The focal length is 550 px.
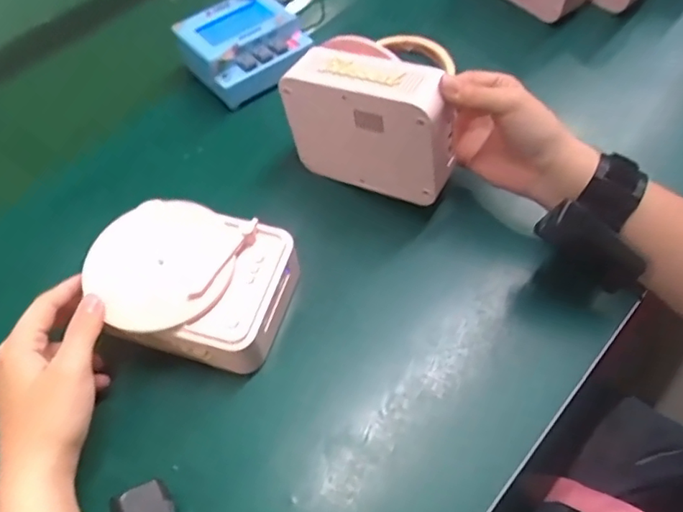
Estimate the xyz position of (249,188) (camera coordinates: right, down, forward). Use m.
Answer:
(-0.107, -0.078, 0.641)

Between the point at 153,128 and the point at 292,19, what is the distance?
20.7cm

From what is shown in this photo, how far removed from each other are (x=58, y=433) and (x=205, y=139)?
375mm

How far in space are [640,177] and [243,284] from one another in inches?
11.21

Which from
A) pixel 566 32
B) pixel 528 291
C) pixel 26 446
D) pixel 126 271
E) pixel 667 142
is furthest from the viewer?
pixel 667 142

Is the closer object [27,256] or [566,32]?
[566,32]

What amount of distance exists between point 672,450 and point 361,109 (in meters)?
0.401

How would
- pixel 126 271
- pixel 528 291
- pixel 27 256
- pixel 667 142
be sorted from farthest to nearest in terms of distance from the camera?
pixel 27 256 → pixel 667 142 → pixel 528 291 → pixel 126 271

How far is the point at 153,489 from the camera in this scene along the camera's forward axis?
31.6 cm

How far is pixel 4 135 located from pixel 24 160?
0.035m

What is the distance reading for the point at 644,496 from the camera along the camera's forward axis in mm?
442

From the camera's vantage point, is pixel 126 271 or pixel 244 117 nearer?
pixel 126 271

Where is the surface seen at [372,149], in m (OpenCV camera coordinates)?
(0.024, -0.080, 0.415)

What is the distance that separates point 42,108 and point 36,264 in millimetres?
219

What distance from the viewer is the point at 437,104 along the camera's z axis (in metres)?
0.370

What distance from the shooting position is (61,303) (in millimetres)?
367

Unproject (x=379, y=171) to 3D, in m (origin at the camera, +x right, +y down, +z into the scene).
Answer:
(0.030, -0.066, 0.428)

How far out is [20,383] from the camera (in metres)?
0.322

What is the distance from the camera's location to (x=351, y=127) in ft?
1.340

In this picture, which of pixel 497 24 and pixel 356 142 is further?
pixel 497 24

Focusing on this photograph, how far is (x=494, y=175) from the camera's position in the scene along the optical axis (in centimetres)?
40.9

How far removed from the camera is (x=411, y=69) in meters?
0.380

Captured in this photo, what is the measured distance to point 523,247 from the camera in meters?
0.446
